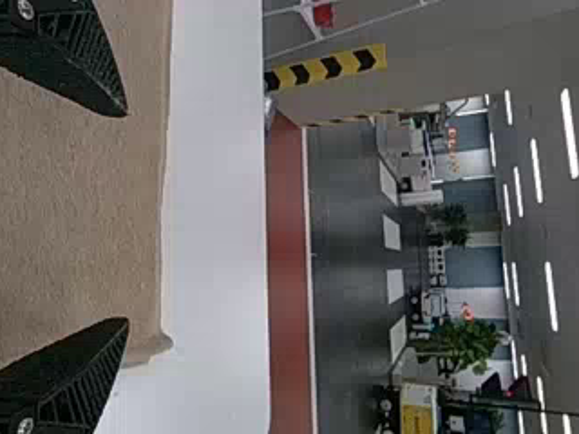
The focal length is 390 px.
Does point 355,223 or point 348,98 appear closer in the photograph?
point 348,98

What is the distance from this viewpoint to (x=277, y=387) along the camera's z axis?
2478 mm

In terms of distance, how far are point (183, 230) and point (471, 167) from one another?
1141.5 cm

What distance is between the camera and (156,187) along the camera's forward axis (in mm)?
357

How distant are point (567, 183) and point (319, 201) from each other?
4.613 metres

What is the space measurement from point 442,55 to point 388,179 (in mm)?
5653

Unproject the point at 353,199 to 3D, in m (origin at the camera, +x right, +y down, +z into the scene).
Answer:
(0.783, -0.211, 4.821)

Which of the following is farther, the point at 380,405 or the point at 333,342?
the point at 380,405

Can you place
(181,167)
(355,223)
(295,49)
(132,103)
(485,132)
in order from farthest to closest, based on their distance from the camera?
(485,132), (355,223), (295,49), (181,167), (132,103)

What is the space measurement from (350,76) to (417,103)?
0.654 meters

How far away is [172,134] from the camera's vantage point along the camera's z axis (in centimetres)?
39.1

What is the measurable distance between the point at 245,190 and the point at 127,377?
0.273 metres

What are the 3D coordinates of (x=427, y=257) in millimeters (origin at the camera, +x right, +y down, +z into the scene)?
(3915, 1153, 11169)

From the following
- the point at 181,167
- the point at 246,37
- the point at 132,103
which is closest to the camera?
the point at 132,103

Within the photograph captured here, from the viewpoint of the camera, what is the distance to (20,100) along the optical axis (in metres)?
0.246

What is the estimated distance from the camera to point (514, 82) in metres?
2.420

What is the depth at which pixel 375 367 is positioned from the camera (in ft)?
16.916

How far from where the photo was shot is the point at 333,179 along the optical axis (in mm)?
4098

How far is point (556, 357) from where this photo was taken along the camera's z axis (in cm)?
750.7

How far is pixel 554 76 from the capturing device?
7.761 ft

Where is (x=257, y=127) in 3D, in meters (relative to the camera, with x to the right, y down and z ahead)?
(-0.046, -0.131, 0.572)

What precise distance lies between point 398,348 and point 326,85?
590.1 cm

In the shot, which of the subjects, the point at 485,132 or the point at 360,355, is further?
the point at 485,132
